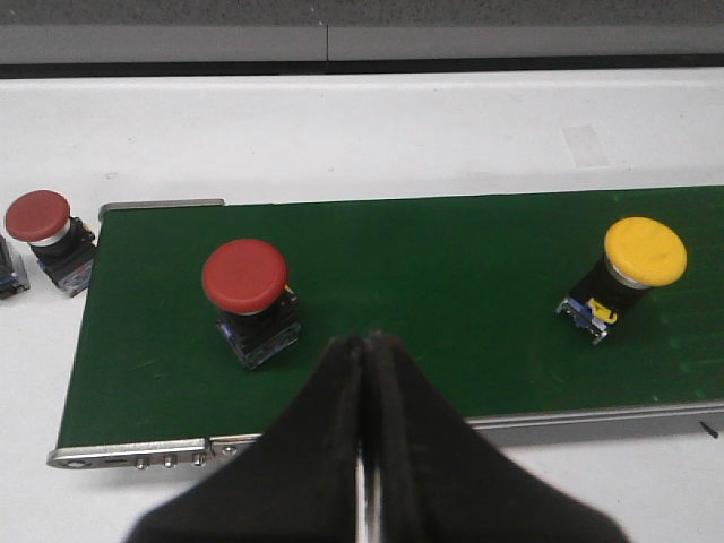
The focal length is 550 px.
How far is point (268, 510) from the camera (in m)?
0.061
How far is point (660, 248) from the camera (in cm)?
27.4
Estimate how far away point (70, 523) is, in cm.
32.3
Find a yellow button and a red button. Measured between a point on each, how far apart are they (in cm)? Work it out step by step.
Yellow button: at (645, 249), depth ≈ 27.4 cm
Red button: at (244, 272), depth ≈ 26.3 cm
Offset in the image plane ≈ 19.5 cm
Depth offset = 27.4 - 26.3 = 1.1 cm
Straight-line distance = √(offset in the image plane² + depth offset²) = √(19.5² + 1.1²) = 19.5 cm
